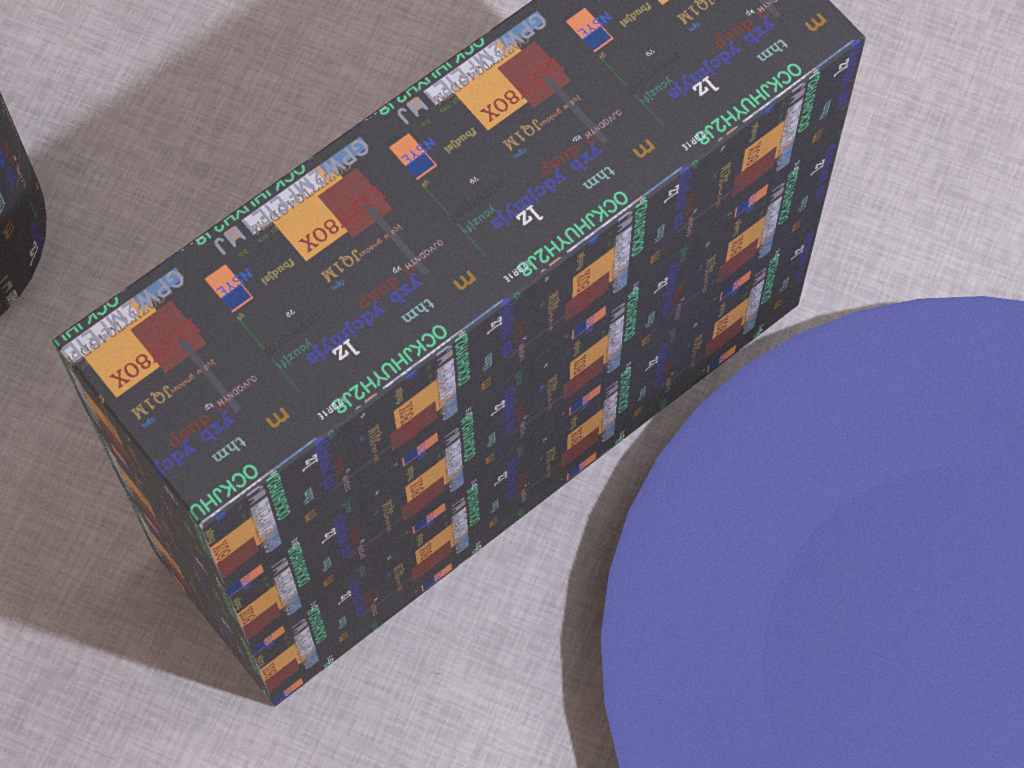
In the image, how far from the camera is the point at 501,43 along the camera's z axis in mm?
595

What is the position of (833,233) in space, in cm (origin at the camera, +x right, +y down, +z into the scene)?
(10.0, -4.7, 75.8)

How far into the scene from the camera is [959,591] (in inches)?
28.00

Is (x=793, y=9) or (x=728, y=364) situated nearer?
(x=793, y=9)

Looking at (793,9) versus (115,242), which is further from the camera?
(115,242)

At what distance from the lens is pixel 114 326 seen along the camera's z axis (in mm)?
568

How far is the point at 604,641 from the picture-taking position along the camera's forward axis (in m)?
0.687

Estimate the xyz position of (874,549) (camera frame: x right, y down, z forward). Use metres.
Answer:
(0.106, 0.049, 0.716)

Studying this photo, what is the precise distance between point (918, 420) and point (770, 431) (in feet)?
0.150

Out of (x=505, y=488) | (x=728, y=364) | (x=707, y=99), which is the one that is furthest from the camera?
(x=728, y=364)

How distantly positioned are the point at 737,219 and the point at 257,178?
0.190 m

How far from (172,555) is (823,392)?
0.197 m

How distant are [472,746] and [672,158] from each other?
20.3 centimetres

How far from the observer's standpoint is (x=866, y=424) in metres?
0.724

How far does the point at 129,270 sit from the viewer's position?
0.756m

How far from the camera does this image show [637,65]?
23.31 inches

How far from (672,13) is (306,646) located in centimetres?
20.6

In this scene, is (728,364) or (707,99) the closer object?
(707,99)

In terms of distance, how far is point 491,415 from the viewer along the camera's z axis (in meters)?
0.628

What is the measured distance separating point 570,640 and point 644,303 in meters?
0.120

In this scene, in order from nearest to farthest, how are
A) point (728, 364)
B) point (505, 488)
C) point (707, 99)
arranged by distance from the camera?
point (707, 99) → point (505, 488) → point (728, 364)

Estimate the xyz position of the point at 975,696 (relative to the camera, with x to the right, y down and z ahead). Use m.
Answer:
(0.133, 0.090, 0.700)

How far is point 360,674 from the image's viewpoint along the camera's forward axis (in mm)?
708
